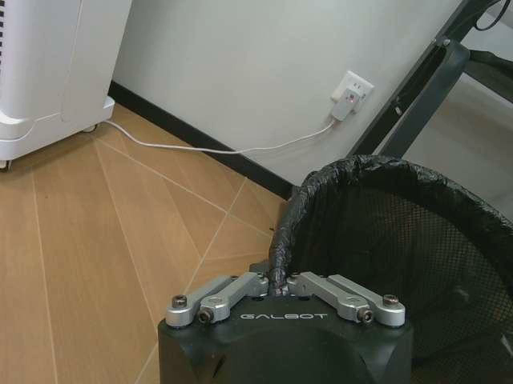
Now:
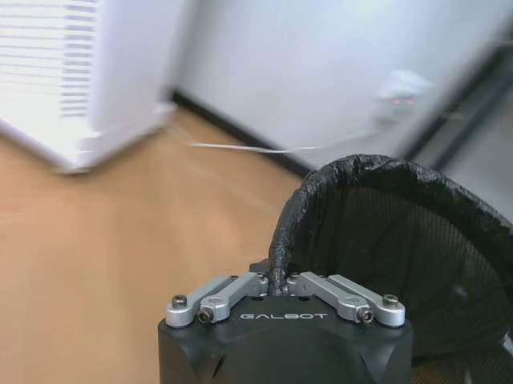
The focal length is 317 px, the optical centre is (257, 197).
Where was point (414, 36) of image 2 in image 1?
[357, 37]
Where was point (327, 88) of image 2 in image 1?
[276, 87]
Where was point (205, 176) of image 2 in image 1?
[150, 176]
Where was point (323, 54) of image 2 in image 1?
[271, 52]
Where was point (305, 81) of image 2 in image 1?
[254, 79]
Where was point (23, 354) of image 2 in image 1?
out of view
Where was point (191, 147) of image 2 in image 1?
[134, 147]
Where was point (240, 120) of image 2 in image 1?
[187, 120]
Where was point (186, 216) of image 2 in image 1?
[127, 217]
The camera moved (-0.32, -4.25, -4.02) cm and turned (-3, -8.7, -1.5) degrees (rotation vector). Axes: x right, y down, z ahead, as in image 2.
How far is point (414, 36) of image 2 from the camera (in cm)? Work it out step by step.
Match in image 1: (357, 37)
Lens distortion: small
With the camera's turn undone = (357, 37) rotated by (3, 8.7, 1.5) degrees = (422, 8)
Shift in y = 8 - 36 = -28 px
Pixels from centre = 8 - 197 = -189 px
Depth = (focal length · move down - pixels from centre · move ahead) / shift = (317 · (-4.25) - (-189) · (-4.02)) / (-28) = (-1347.25 - 759.78) / (-28) = -2107.03 / (-28) = 75.3 cm
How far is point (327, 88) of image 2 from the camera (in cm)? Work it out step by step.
Match in image 1: (276, 87)
Lens distortion: small
With the camera's turn undone = (276, 87) rotated by (3, 8.7, 1.5) degrees = (329, 67)
Shift in y = 67 - 88 = -21 px
Pixels from centre = 67 - 197 = -130 px
Depth = (focal length · move down - pixels from centre · move ahead) / shift = (317 · (-4.25) - (-130) · (-4.02)) / (-21) = (-1347.25 - 522.6) / (-21) = -1869.85 / (-21) = 89.0 cm
